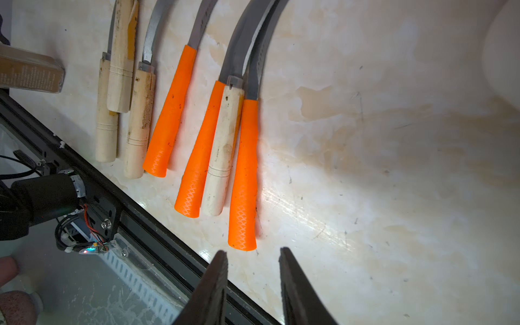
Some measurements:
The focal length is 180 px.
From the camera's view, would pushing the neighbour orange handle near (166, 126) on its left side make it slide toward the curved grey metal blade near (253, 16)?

Yes

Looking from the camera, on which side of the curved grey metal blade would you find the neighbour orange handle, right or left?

Left

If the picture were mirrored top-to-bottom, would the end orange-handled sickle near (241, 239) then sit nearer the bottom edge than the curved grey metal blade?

No

